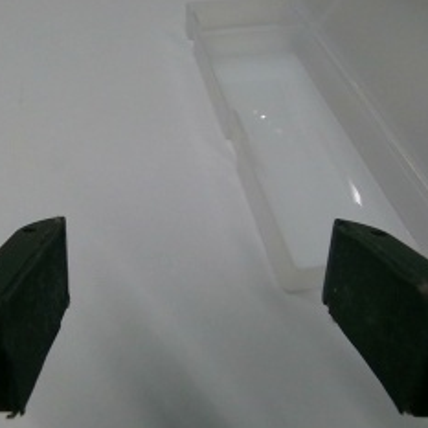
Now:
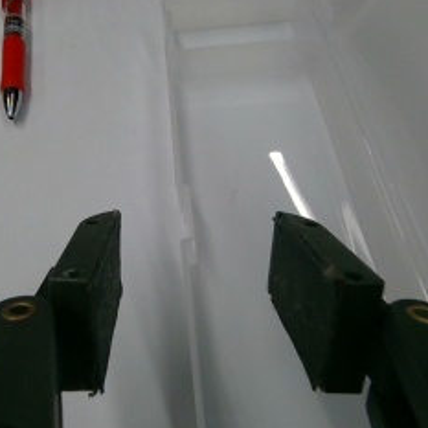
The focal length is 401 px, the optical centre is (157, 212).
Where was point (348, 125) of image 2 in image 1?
[89, 50]
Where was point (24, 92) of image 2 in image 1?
out of view
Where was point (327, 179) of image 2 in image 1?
[78, 78]
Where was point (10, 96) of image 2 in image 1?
out of view
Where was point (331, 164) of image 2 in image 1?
[80, 71]
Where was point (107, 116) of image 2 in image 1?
out of view
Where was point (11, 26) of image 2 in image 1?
out of view
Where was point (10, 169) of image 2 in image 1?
out of view
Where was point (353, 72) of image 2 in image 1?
[90, 24]
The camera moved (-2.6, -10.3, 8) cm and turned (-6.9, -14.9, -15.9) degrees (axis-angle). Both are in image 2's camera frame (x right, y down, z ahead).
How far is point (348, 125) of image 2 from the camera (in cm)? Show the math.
In image 1: (89, 50)
Lens distortion: small
Corrected for the turn = (89, 50) rotated by (6.9, 14.9, 15.9) degrees = (249, -9)
Parallax in y = -9 - 125 = -134 px
Pixels from centre = -9 - 212 = -221 px
Depth = (focal length * move down - pixels from centre * move ahead) / parallax = (401 * (-10.3) - (-221) * 8) / (-134) = (-4130.3 - (-1768)) / (-134) = -2362.3 / (-134) = 17.6 cm
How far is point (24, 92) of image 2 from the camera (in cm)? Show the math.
In image 1: out of view, so can't triangulate
Estimated depth ~ 20.1 cm
